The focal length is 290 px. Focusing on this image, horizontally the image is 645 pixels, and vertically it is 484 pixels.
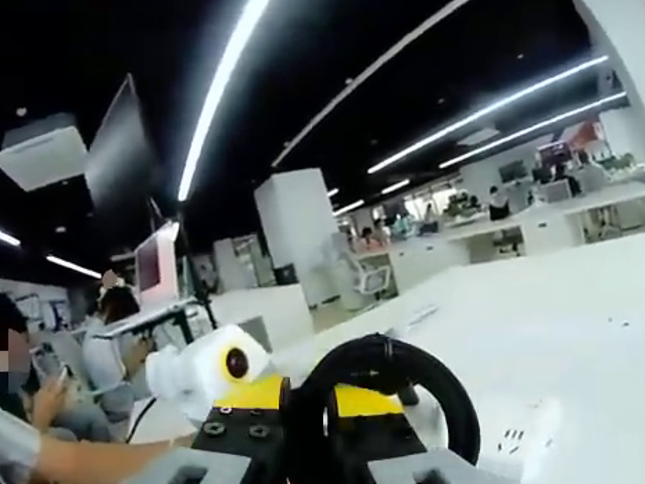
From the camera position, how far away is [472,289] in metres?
0.711

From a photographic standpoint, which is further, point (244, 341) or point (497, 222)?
point (497, 222)

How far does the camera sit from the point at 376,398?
3.51 inches

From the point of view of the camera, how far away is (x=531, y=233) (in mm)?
1802

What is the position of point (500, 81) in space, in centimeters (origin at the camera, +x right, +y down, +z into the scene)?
(261.4, -237.3, 321.1)

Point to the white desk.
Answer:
(617, 380)

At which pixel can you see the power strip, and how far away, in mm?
[515,430], 156 mm

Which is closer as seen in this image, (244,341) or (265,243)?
(244,341)

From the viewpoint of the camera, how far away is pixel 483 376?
11.78 inches

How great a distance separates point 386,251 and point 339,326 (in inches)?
102.95

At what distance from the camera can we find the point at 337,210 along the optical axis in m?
5.253

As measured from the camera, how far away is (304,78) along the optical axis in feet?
9.348

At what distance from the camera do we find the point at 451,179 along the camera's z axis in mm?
4855

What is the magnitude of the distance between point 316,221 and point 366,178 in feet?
4.175

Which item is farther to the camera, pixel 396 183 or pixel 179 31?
pixel 396 183

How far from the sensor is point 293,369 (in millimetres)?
543

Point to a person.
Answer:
(7, 387)

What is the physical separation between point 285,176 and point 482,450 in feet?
16.375

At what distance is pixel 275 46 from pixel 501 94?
11.491ft

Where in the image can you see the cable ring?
(461,409)

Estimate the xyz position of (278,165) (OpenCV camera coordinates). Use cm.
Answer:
(-77.8, -135.8, 501.6)
